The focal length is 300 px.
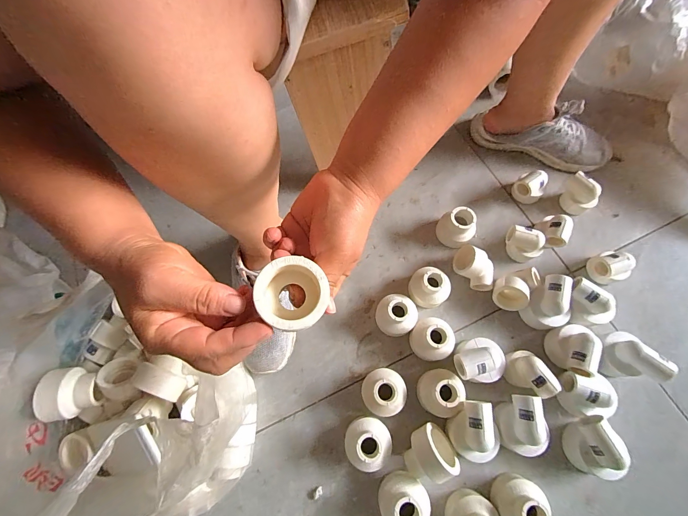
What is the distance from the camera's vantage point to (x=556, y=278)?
0.470 m

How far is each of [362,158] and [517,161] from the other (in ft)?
1.690

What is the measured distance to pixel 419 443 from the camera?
0.404m

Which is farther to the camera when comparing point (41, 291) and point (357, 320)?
point (357, 320)

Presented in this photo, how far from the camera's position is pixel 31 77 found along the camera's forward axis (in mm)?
238

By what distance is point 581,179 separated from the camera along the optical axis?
0.533 metres

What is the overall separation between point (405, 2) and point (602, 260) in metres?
0.474

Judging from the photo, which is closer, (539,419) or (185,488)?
(185,488)

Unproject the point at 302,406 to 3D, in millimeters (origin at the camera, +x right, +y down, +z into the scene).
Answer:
(-62, 226, 461)

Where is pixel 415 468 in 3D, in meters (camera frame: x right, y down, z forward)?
(0.092, 0.272, 0.393)

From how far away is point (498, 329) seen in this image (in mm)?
503

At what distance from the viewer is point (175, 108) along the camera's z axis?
6.74 inches

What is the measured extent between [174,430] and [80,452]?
237mm

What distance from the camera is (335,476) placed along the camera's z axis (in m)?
0.427

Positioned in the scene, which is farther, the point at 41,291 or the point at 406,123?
the point at 41,291

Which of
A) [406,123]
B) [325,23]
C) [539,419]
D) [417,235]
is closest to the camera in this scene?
[406,123]

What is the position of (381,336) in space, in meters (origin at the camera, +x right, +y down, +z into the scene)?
(0.061, 0.127, 0.496)

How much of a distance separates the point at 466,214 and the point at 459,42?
0.348 metres

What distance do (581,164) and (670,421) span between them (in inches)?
17.22

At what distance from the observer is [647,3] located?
58.3 centimetres

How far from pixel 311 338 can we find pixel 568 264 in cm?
47.2

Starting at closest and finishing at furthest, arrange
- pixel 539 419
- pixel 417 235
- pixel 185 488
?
1. pixel 185 488
2. pixel 539 419
3. pixel 417 235

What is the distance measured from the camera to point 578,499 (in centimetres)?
41.7
